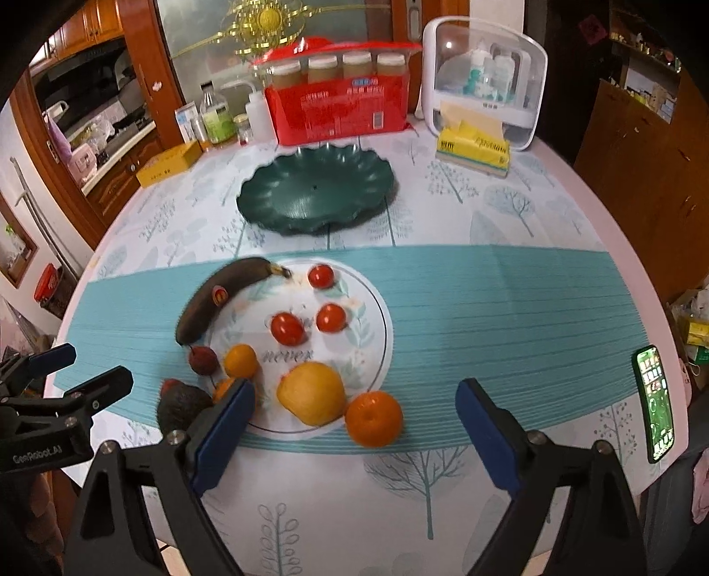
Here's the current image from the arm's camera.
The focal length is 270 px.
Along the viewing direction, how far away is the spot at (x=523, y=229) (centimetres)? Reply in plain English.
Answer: The picture puts the spot at (x=523, y=229) at a depth of 32.9 centimeters.
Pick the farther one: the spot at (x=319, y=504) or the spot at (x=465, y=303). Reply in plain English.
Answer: In this photo, of the spot at (x=319, y=504) and the spot at (x=465, y=303), the more distant one is the spot at (x=465, y=303).
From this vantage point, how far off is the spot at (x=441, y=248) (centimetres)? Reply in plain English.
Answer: From the viewpoint of this photo, the spot at (x=441, y=248) is 31.6 centimeters away.
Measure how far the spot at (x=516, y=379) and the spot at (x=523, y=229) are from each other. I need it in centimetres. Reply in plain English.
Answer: A string stretched from the spot at (x=516, y=379) to the spot at (x=523, y=229) would measure 22.7 centimeters.
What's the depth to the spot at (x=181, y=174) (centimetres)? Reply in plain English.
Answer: Seen from the camera, the spot at (x=181, y=174) lies at a depth of 51.8 centimeters.
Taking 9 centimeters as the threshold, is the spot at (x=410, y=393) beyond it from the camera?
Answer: Yes
